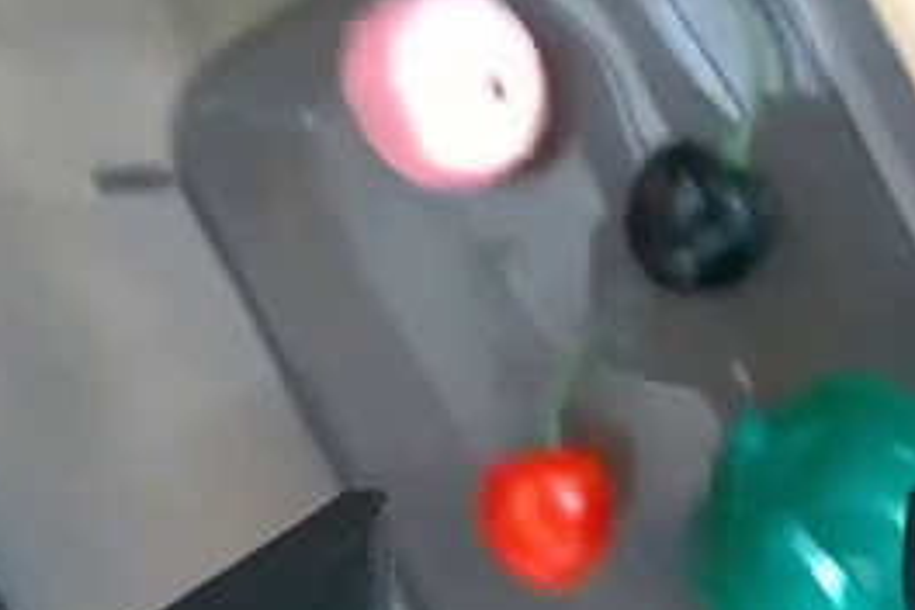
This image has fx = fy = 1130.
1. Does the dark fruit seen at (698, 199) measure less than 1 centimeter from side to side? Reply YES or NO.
NO
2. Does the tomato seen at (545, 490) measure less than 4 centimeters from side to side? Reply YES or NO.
YES
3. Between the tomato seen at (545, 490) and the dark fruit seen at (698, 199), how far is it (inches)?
2.4 inches
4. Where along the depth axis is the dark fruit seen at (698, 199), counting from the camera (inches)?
7.1 inches
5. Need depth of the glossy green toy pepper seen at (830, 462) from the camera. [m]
0.183 meters
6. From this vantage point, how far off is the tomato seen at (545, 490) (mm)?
204 millimeters
